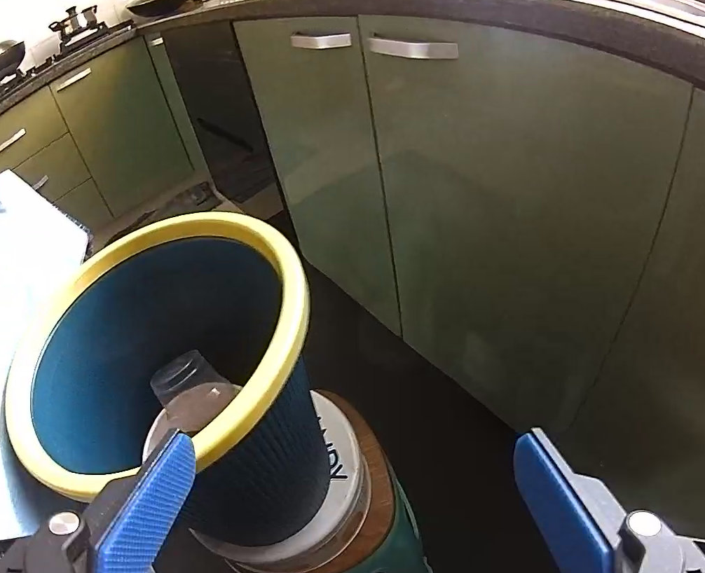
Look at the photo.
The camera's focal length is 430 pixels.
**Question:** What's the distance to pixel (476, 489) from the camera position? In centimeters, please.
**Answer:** I'd say 72.6 centimeters.

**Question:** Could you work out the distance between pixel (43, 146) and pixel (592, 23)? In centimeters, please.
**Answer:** About 170.5 centimeters, straight-line.

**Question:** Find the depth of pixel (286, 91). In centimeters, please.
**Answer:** Roughly 72.8 centimeters from the viewpoint.

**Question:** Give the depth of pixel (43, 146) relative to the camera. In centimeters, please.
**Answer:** Maybe 125.0 centimeters.

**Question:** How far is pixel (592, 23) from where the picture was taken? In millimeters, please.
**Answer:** 255 millimeters or so.

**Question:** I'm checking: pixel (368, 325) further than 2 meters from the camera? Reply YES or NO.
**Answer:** NO

